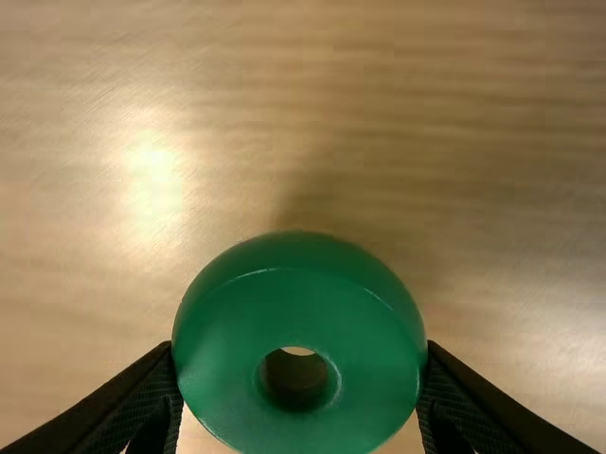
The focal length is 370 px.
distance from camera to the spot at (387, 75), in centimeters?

9.4 cm.

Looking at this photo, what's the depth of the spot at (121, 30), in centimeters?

9.5 cm.

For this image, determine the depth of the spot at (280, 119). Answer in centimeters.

10.1 cm.

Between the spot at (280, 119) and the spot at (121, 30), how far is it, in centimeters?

4.7 cm.

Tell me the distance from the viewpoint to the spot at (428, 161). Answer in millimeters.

103 mm.

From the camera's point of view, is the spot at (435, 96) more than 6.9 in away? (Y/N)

N.

